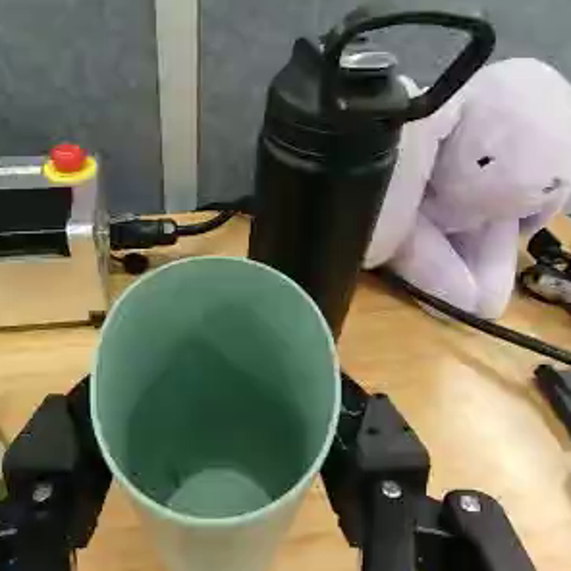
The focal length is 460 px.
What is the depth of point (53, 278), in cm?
36.7
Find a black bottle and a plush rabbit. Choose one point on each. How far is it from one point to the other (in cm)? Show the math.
Black bottle: pixel (342, 103), depth ≈ 18.7 cm
Plush rabbit: pixel (492, 164), depth ≈ 34.2 cm
Difference in the image plane ≈ 15.5 cm
Depth difference = 34.2 - 18.7 = 15.5 cm
Straight-line distance = √(difference in the image plane² + depth difference²) = √(15.5² + 15.5²) = 21.9 cm
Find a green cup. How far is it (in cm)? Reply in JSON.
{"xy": [213, 373], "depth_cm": 19.4}
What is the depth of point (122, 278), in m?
0.46
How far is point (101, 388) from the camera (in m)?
0.14
